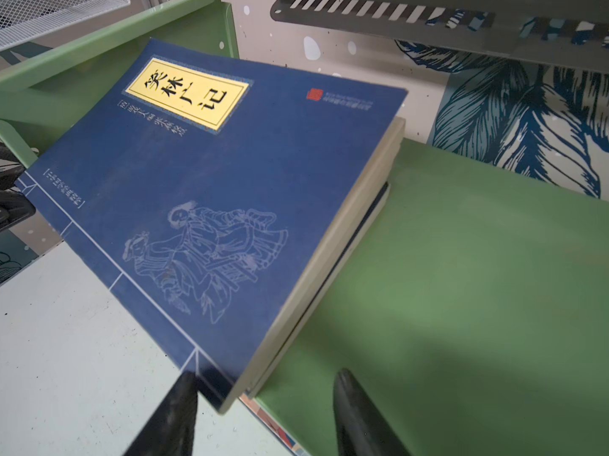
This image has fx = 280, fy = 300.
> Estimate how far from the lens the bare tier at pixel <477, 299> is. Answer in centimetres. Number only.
15.2
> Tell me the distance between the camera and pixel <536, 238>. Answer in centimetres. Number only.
17.4
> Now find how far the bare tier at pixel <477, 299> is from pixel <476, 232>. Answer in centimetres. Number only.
4.1
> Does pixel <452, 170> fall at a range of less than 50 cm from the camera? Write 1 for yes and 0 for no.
1
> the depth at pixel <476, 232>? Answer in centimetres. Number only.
17.6
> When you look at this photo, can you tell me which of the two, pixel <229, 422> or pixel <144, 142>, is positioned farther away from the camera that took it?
pixel <229, 422>
